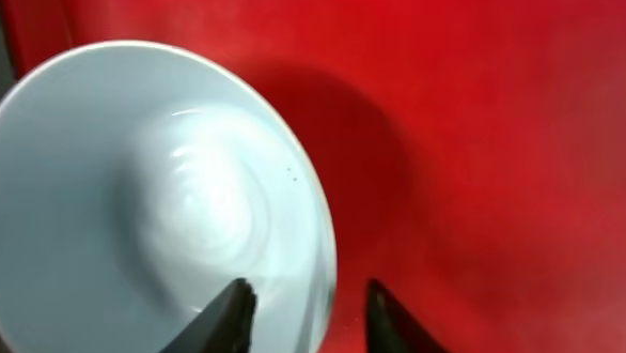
**Estimate the distance between the camera and the point at 8,167. Answer in inches.**
approx. 4.6 inches

**Looking at this photo, what's the depth of the small bowl at 150,195 (inches)?**
approx. 5.8 inches

**In this picture, how far from the camera is the red tray at 501,109 (inches)?**
approx. 4.8 inches

**Depth reading at the point at 49,159 (inches)?**
approx. 4.9 inches

**distance from camera to the point at 347,31 (inches)?**
approx. 5.0 inches

**What's the 3D distance the small bowl at 150,195 to the red tray at 501,109 (inches)?**
approx. 5.6 inches

